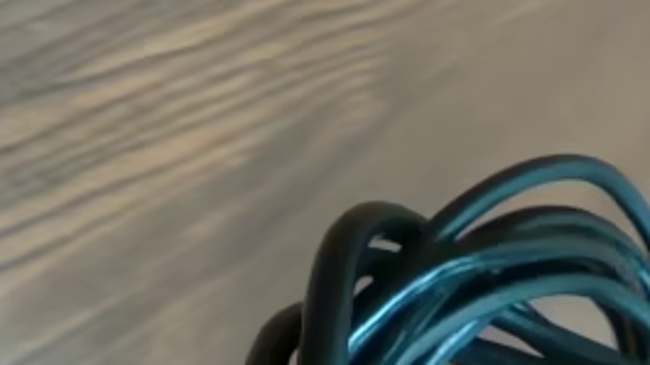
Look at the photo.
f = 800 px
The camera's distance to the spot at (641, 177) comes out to 755 millimeters.
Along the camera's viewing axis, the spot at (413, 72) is 400 millimeters out.
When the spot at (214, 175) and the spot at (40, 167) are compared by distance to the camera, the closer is the spot at (40, 167).
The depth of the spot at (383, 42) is 375 millimeters.
